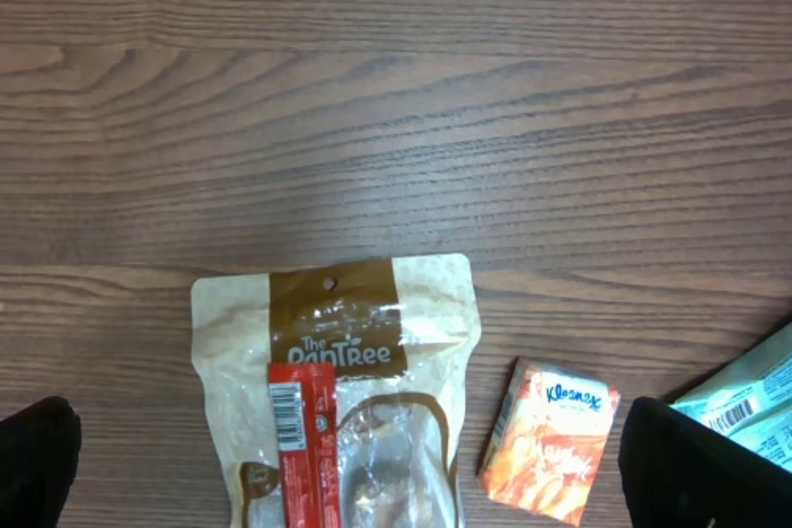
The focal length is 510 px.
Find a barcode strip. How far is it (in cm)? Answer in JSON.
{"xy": [285, 392], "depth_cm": 25.3}
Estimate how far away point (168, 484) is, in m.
0.286
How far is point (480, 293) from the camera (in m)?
0.289
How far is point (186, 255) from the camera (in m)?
0.286
